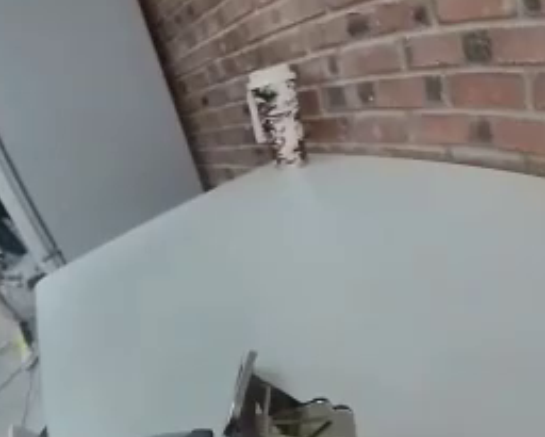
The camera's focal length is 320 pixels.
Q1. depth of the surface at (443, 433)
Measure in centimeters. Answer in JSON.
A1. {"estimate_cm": 13.4}

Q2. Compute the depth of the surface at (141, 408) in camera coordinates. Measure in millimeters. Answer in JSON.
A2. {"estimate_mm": 183}

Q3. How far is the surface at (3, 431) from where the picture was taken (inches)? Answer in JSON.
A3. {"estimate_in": 37.2}

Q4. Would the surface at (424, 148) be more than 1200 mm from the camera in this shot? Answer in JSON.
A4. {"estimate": false}

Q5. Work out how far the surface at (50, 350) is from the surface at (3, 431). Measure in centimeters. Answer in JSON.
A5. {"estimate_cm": 144.3}

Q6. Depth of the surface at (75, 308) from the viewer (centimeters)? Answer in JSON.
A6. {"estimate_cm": 32.9}

